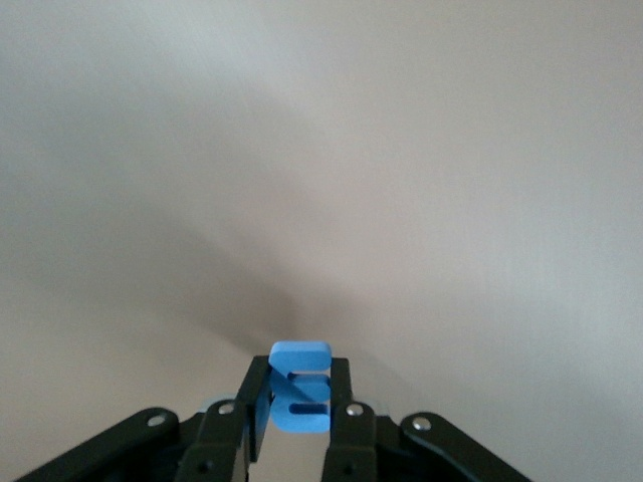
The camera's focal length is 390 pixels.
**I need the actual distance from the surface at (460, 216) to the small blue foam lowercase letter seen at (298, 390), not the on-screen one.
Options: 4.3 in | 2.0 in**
4.3 in

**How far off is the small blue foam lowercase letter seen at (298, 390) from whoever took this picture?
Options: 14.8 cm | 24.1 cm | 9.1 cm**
14.8 cm

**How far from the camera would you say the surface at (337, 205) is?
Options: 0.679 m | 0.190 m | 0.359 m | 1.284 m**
0.190 m

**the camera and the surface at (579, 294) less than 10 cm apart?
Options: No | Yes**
No

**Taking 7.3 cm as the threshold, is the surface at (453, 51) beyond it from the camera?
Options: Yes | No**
Yes

